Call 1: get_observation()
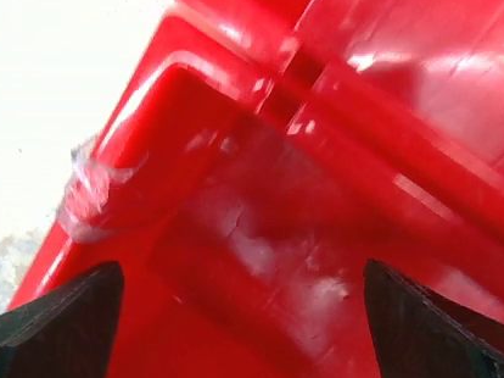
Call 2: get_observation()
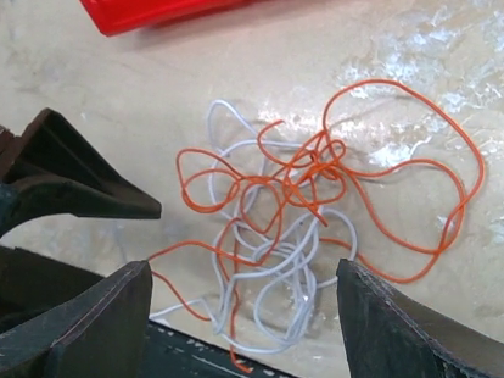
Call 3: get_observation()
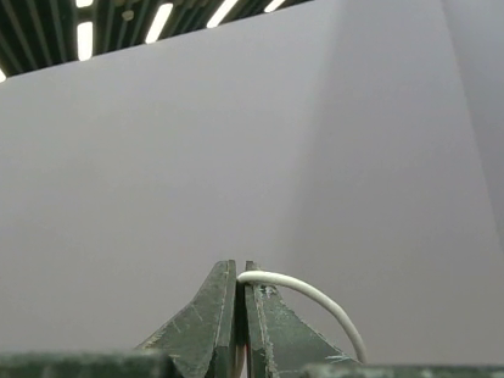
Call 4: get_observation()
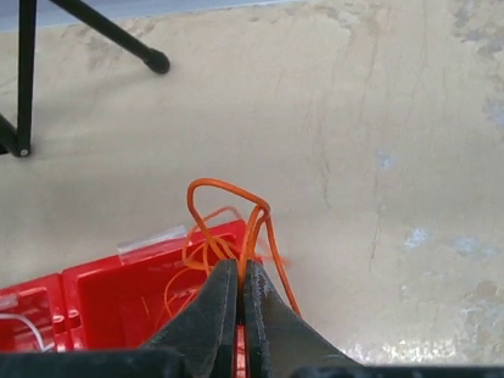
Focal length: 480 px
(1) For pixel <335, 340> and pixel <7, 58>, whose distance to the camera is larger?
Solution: Pixel <7, 58>.
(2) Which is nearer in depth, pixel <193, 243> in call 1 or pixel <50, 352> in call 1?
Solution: Pixel <50, 352> in call 1.
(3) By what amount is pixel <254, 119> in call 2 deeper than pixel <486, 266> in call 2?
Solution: 7.6 cm.
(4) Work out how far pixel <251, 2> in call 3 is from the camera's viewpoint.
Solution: 410.7 cm.
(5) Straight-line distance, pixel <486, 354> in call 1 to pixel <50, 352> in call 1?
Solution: 8.0 cm.
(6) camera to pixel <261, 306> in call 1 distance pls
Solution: 20.2 cm.
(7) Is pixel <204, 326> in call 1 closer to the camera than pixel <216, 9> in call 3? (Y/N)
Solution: Y.
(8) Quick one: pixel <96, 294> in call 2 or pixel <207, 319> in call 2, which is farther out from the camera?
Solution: Pixel <207, 319> in call 2.
